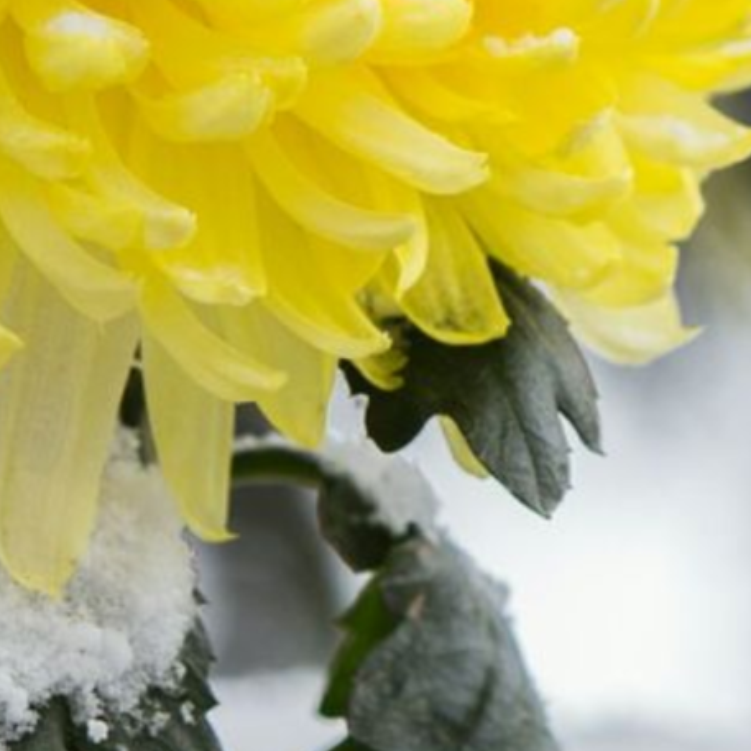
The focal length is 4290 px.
distance camera to the drooping petal at (50, 431):
34.3cm
